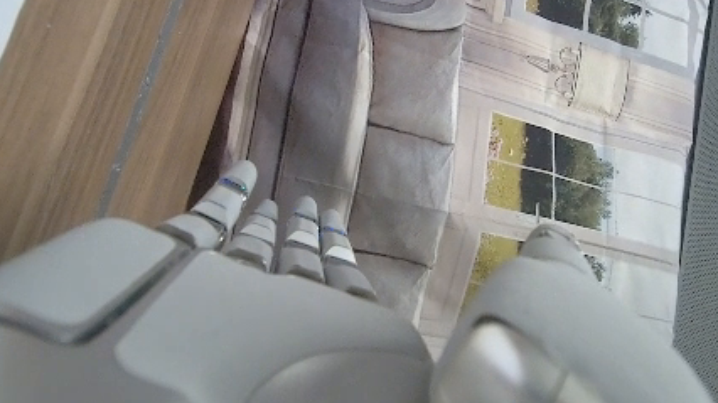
In camera coordinates, the spot at pixel 164,56 has a depth of 320mm.
The camera depth at the spot at pixel 0,211 is 189mm.
The z-distance from the camera to the spot at pixel 182,108 is 405mm.
Along the camera's viewing axis, the spot at pixel 437,280 is 621mm out.
The distance from the camera to the spot at pixel 294,76 is 574mm.
The distance of the spot at pixel 449,240 from the spot at pixel 164,56 is about 453mm.
